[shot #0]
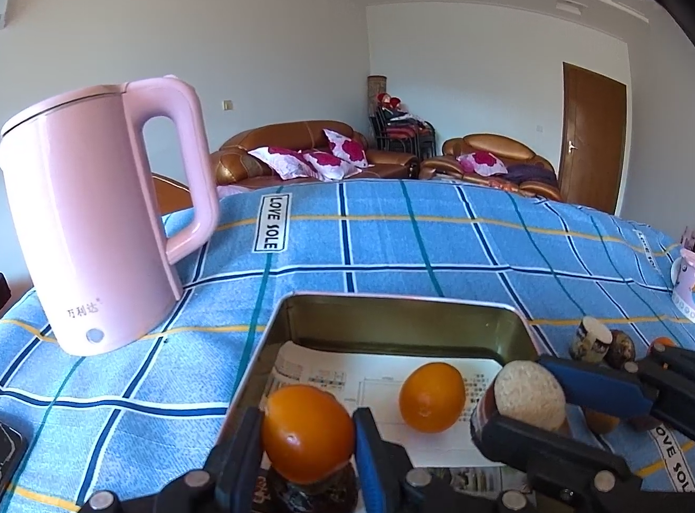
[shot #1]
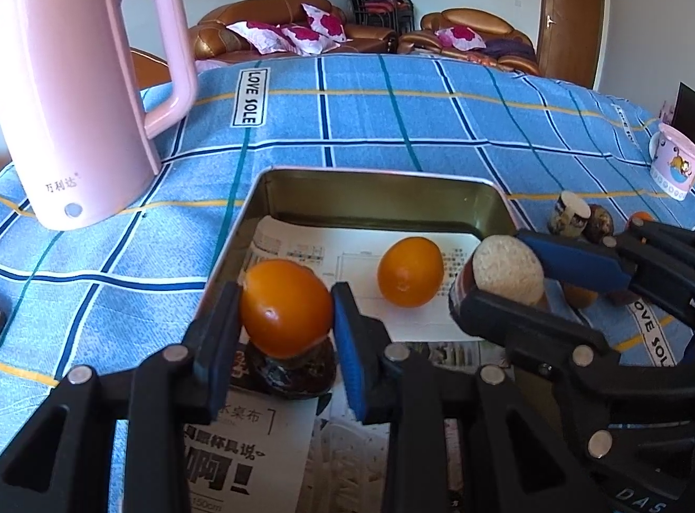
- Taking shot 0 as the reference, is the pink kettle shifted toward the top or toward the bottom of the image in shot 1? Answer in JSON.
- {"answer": "toward the top"}
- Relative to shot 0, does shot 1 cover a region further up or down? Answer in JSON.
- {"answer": "down"}
